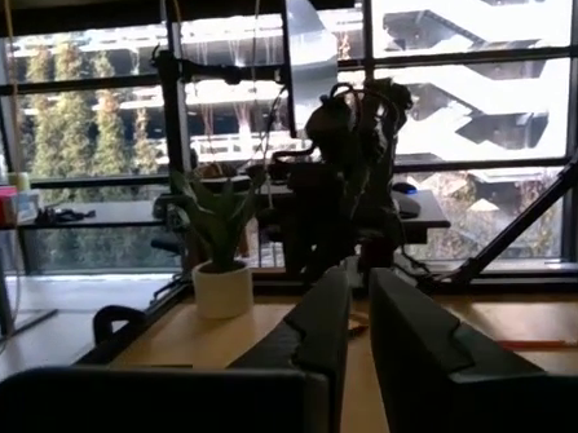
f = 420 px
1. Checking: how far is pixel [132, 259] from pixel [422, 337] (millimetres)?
3765 mm
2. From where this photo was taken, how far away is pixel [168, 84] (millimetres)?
1174 mm
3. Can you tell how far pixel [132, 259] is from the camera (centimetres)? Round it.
358 cm
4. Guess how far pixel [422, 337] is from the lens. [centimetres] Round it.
7 cm
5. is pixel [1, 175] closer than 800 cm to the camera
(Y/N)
Y
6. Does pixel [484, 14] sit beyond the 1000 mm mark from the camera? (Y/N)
Y
